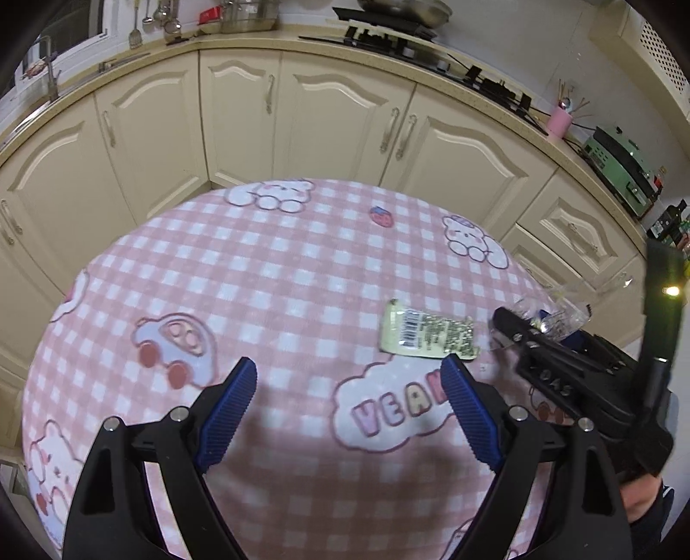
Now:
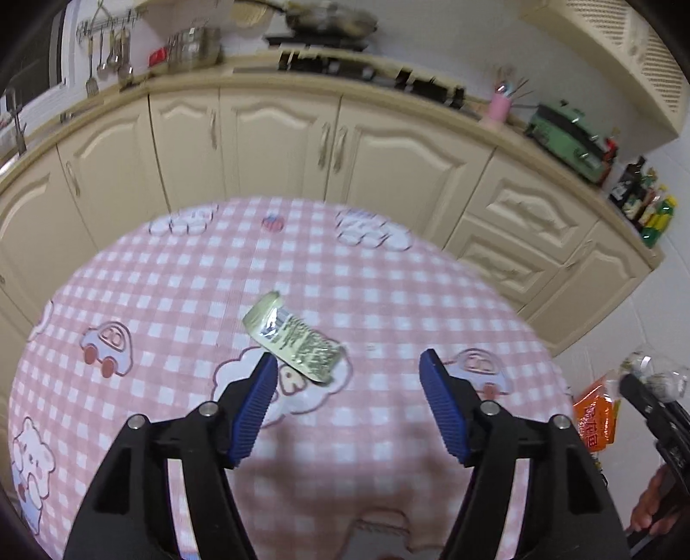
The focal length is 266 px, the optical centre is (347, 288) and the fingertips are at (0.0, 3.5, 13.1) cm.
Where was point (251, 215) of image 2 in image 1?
[355, 202]
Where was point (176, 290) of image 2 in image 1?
[273, 282]
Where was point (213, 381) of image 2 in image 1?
[332, 402]
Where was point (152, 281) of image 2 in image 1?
[238, 267]
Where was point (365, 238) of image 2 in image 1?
[471, 249]
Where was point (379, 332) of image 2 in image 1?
[490, 354]
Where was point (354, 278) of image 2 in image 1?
[467, 295]
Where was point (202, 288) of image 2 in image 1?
[309, 286]
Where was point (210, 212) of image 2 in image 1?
[305, 189]
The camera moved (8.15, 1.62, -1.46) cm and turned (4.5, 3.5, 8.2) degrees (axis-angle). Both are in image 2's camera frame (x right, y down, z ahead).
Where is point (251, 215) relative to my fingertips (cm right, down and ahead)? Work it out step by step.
Same point in image 1: (355, 202)
Lens distortion: too large to triangulate
Depth by eye ≈ 25.3 cm
Right of the camera ≈ -9.8 cm
Down from the camera ≈ -7.5 cm
Offset = (right, down, depth) − fingertips = (-9.8, -7.5, 25.3) − (0.0, 3.5, 13.1) = (-9.8, -11.0, 12.2) cm
Between the fingers? no
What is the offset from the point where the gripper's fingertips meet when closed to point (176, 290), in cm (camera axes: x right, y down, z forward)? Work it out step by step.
Same point in image 1: (273, 282)
Lens distortion: too large to triangulate
Depth by eye ≈ 18.5 cm
Right of the camera ≈ -14.0 cm
Down from the camera ≈ 0.1 cm
Offset = (right, down, depth) − fingertips = (-14.0, 0.1, 18.5) − (0.0, 3.5, 13.1) = (-14.0, -3.4, 5.4) cm
Between the fingers? no
